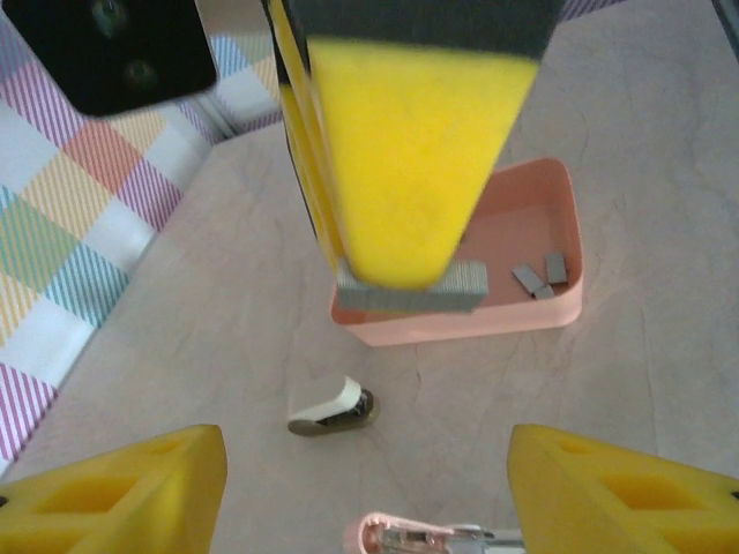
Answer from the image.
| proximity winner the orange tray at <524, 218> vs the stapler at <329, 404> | the stapler |
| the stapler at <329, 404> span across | 5.9 cm |
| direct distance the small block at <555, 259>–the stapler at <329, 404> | 19.0 cm |
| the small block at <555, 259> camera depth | 32.5 cm |
